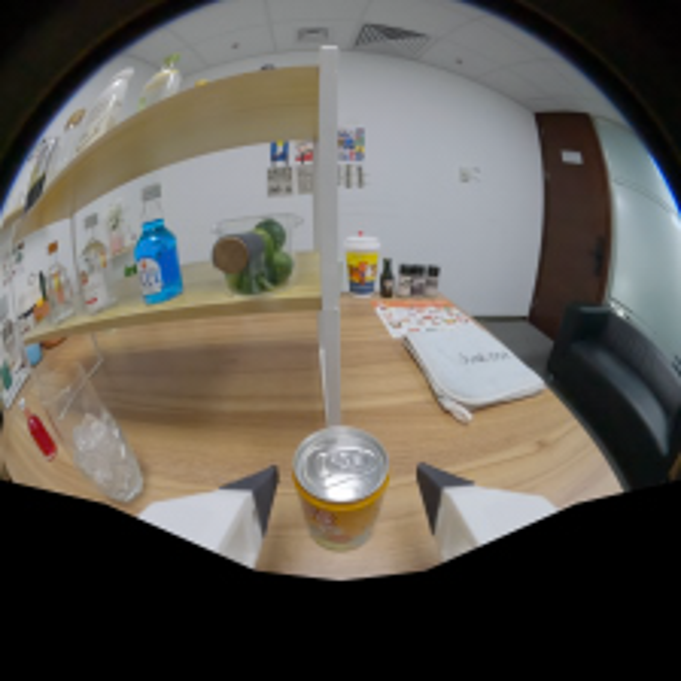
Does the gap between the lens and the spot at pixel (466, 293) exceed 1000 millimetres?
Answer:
Yes
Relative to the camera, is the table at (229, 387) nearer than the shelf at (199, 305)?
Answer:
No
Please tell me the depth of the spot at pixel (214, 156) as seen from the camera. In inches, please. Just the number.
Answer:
56.3
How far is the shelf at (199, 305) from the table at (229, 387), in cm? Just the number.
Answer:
19.9
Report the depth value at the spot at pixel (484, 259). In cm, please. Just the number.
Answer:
208.7
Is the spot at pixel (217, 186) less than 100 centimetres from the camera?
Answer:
No
